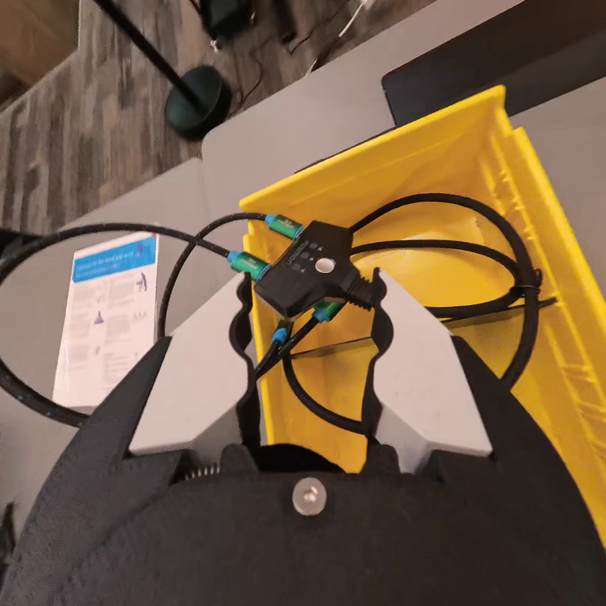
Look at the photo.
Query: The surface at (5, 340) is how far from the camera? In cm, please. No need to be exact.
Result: 59cm
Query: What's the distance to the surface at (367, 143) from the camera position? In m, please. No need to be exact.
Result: 0.21m
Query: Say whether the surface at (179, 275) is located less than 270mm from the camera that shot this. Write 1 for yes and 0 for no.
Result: 0
